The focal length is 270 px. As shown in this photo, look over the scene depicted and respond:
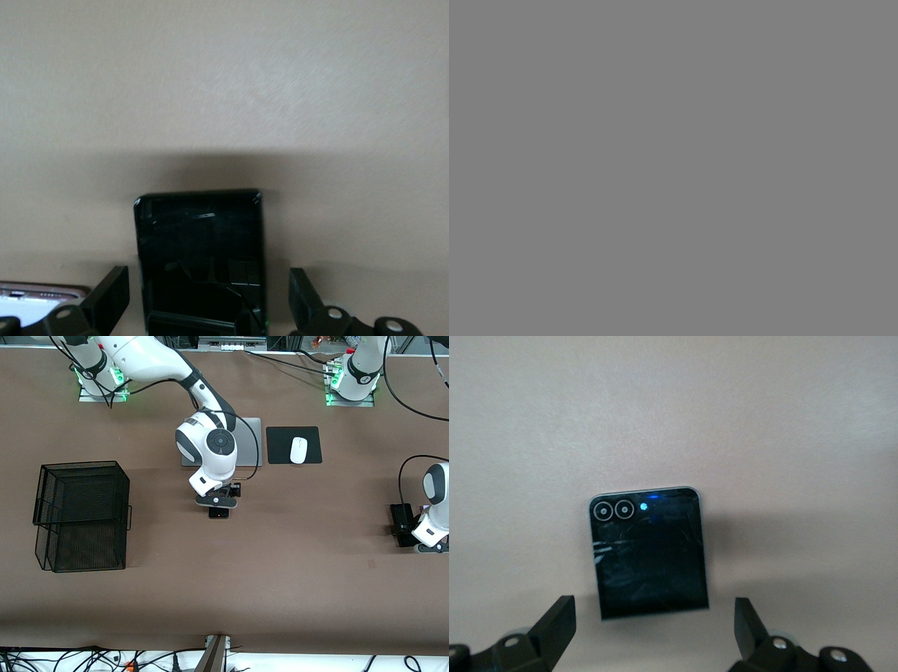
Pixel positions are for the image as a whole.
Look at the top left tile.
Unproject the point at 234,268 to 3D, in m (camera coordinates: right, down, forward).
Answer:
(0.004, 0.053, 0.148)

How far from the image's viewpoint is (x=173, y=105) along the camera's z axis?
151mm

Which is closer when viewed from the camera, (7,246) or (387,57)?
(387,57)

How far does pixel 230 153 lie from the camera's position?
0.498 ft

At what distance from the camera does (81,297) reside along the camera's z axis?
163mm

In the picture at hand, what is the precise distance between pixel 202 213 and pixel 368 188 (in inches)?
3.61

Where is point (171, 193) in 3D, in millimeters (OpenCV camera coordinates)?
(-31, 13, 154)

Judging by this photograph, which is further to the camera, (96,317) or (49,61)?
(49,61)

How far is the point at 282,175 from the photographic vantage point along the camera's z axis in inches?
5.94

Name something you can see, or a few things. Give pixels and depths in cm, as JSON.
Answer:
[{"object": "slim black phone", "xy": [201, 263], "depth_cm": 14.9}]

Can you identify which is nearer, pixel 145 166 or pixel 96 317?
pixel 96 317

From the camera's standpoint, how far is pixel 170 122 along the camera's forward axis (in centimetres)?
15.2

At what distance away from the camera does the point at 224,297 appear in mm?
150

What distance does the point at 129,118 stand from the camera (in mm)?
154

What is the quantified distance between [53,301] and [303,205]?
0.154 metres

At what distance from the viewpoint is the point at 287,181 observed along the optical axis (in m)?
0.151

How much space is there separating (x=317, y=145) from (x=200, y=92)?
0.070 metres

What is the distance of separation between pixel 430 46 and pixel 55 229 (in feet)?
0.764
